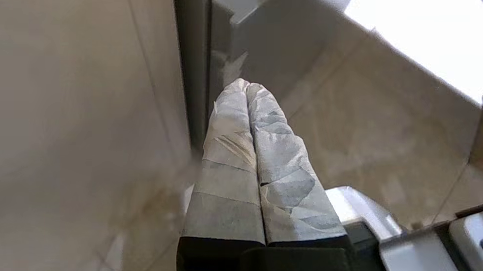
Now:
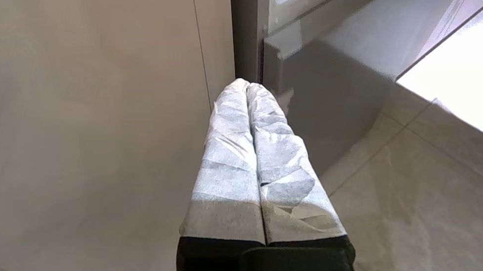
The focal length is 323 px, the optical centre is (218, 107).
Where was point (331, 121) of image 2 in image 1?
[281, 68]
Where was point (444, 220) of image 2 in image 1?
[375, 147]
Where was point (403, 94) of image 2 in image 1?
[347, 24]
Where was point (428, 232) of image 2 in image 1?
[361, 159]
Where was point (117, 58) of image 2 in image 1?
[17, 48]
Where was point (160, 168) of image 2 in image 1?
[99, 147]
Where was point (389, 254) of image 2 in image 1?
[328, 182]
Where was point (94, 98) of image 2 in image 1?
out of view
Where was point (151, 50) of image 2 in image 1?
[66, 30]
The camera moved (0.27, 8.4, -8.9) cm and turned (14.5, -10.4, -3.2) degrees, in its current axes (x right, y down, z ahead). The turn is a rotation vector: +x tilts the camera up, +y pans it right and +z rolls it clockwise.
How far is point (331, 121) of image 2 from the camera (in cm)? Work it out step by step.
In image 1: (281, 68)
Lens distortion: small
Without the rotation = (281, 68) rotated by (-14.5, 10.4, 3.2) degrees = (345, 156)
Disparity in y = 156 - 121 = 35 px
Pixels from centre = 156 - 107 = 49 px
Depth = (focal length · move down - pixels from centre · move ahead) / disparity = (323 · 8.4 - 49 · (-8.9)) / 35 = (2713.2 - (-436.1)) / 35 = 3149.3 / 35 = 90.0 cm
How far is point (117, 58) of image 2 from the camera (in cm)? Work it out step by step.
In image 1: (17, 48)
Lens distortion: small
Without the rotation = (17, 48) rotated by (-14.5, 10.4, 3.2) degrees = (94, 124)
Disparity in y = 124 - 58 = 66 px
Pixels from centre = 124 - 107 = 17 px
Depth = (focal length · move down - pixels from centre · move ahead) / disparity = (323 · 8.4 - 17 · (-8.9)) / 66 = (2713.2 - (-151.3)) / 66 = 2864.5 / 66 = 43.4 cm
